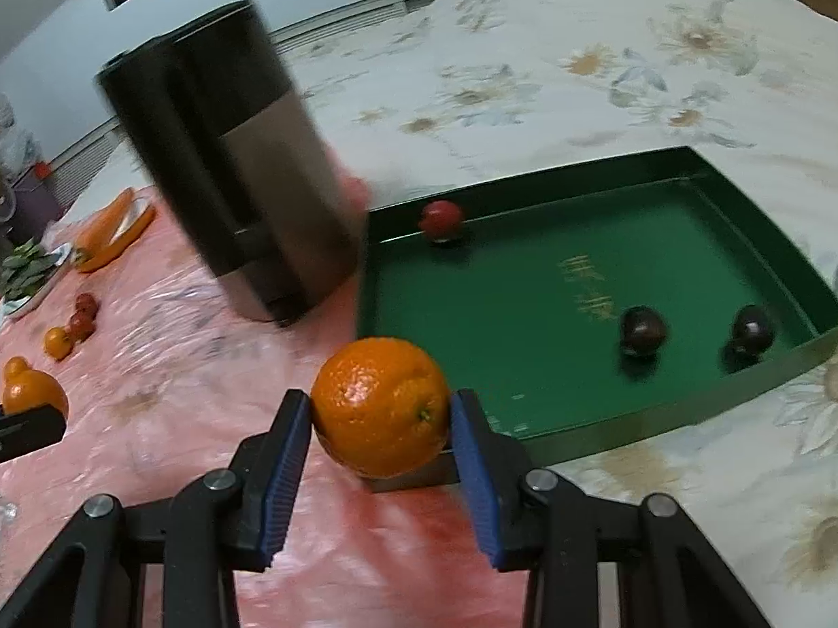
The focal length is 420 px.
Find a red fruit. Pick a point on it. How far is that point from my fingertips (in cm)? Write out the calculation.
Where the fingertips would meet: pixel (383, 406), depth ≈ 12.9 cm
Red fruit: pixel (441, 220), depth ≈ 31.0 cm
Forward = object depth - fingertip depth = 31.0 - 12.9 = 18.1 cm
Right of the fingertips ≈ 4.5 cm
Down from the fingertips ≈ -8.9 cm
Total distance = √(forward² + right² + down²) = √(18.1² + 4.5² + (-8.9)²) = 20.7 cm
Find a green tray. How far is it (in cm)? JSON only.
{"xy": [595, 446], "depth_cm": 16.9}
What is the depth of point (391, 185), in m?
0.412
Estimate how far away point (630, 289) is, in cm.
23.6
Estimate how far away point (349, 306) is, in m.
0.306
